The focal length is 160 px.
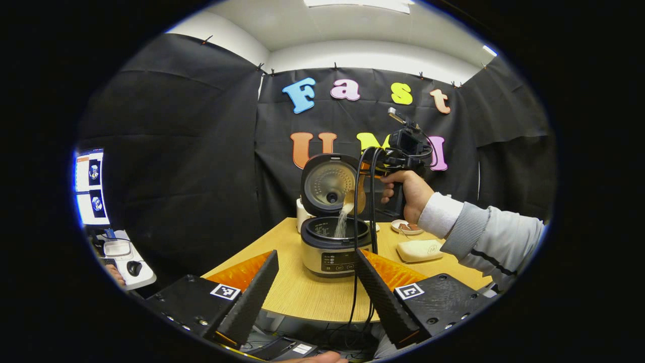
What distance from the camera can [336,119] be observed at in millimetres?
1045

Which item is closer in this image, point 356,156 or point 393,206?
point 393,206

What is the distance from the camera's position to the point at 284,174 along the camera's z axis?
3.396 ft

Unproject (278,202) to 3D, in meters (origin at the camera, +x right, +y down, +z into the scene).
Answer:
(-0.307, 0.145, 1.074)

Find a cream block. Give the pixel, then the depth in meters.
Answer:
[419, 250], 0.430 meters

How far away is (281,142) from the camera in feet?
3.428

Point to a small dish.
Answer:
(407, 227)

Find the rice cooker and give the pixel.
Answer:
(333, 252)

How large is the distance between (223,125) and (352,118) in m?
0.871

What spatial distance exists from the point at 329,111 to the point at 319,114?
8.2 centimetres

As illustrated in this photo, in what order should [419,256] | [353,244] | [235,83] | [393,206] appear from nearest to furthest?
[393,206]
[353,244]
[419,256]
[235,83]

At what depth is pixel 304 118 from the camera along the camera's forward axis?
104.8 cm

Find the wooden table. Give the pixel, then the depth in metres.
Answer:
(302, 292), 0.311 metres

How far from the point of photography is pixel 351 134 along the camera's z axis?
1052 mm

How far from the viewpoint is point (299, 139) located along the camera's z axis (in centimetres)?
104.9

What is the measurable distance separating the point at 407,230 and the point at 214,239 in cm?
107.7

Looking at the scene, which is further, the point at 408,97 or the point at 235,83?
the point at 408,97

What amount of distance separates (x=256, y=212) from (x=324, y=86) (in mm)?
1167

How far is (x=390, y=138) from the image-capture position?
1.020 ft

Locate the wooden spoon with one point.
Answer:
(350, 199)

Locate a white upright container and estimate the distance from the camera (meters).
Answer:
(301, 214), 0.723 meters

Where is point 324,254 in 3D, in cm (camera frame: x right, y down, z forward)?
(0.4, 19.6, 35.5)

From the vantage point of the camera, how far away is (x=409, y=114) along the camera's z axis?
3.237 feet
